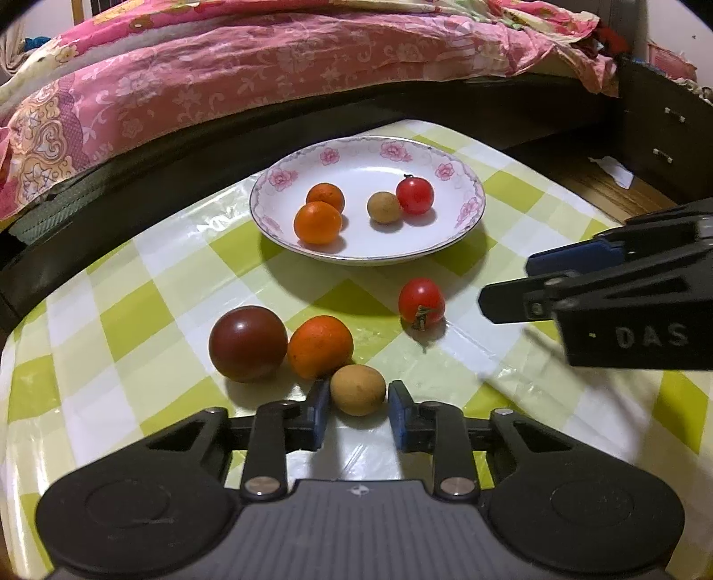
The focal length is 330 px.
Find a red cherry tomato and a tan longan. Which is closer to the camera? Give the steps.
Red cherry tomato: pixel (421, 303), depth ≈ 18.2 cm
Tan longan: pixel (357, 389), depth ≈ 14.6 cm
Compare the depths: 14.6 < 18.2
Closer: tan longan
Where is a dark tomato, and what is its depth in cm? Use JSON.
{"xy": [247, 342], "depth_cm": 15.3}
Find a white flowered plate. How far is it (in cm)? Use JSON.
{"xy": [473, 209], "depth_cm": 22.2}
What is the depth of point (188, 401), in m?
0.16
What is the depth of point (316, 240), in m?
0.22
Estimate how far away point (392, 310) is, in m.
0.20
